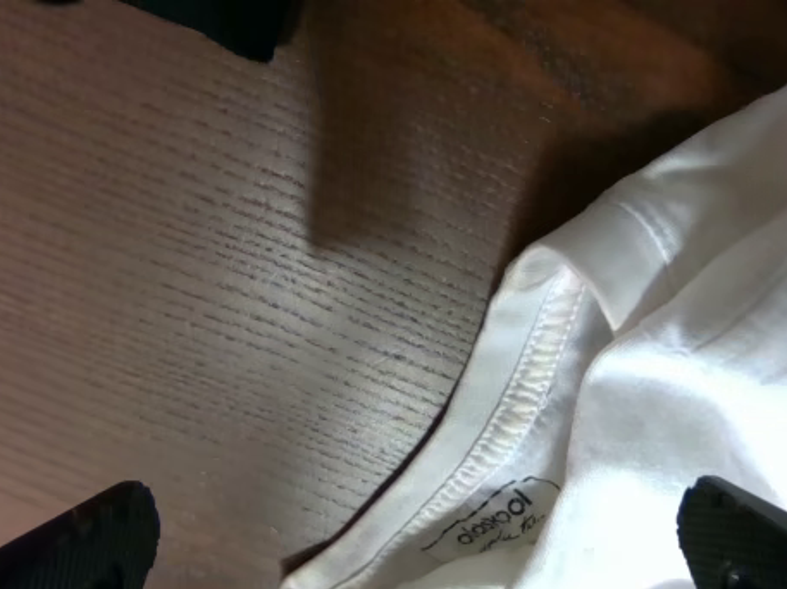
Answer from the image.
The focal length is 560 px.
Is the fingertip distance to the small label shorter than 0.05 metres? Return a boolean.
False
